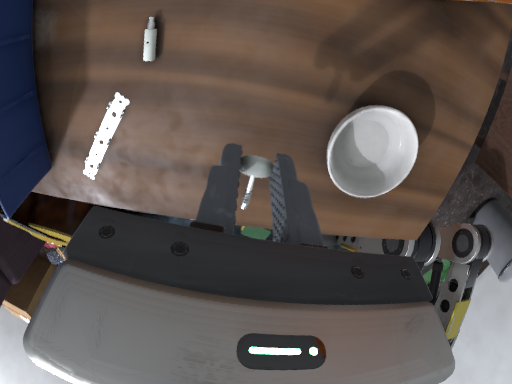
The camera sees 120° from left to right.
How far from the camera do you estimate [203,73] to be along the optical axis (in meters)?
0.172

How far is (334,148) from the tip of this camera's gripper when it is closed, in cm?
8.2

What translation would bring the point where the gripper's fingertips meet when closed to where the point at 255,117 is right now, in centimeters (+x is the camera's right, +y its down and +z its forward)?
(-0.1, -4.3, 4.3)

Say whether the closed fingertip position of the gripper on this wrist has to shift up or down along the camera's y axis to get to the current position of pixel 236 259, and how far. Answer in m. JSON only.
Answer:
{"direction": "down", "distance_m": 0.035}

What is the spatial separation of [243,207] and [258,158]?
0.131ft

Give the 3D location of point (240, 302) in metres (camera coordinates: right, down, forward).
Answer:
(-0.003, 0.024, 0.050)

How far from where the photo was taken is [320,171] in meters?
0.225

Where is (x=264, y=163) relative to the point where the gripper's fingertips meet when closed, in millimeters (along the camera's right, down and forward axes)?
(5, 1, -7)

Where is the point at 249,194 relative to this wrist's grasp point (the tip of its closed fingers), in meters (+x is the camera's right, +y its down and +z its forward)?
(-0.004, 0.020, 0.009)

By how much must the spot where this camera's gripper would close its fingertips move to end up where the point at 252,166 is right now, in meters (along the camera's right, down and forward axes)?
(-0.002, 0.003, -0.007)

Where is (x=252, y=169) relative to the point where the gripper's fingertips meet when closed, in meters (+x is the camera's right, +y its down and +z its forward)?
(-0.002, 0.005, -0.006)

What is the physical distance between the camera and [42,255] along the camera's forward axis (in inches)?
43.74

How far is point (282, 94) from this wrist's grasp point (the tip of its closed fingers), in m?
0.070

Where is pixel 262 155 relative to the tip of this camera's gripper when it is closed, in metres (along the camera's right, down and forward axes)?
(0.006, -0.014, 0.064)

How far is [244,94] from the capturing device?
0.183m

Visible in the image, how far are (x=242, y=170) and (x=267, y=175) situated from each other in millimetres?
16

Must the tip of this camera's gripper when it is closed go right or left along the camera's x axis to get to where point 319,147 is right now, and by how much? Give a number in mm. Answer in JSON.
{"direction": "right", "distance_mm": 56}

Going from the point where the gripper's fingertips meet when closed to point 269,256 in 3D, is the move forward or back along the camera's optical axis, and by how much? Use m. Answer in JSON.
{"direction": "back", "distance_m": 0.088}

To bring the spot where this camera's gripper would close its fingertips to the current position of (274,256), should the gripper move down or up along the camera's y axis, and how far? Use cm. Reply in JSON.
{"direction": "down", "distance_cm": 3.6}

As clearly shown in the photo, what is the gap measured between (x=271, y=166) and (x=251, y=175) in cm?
1.4
